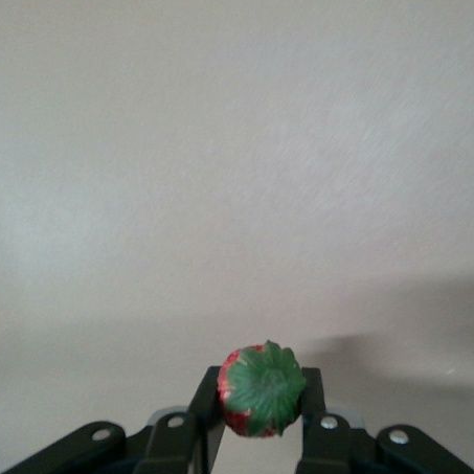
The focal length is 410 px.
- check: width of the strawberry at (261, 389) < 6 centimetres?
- Yes
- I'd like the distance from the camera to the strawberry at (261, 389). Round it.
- 13 centimetres
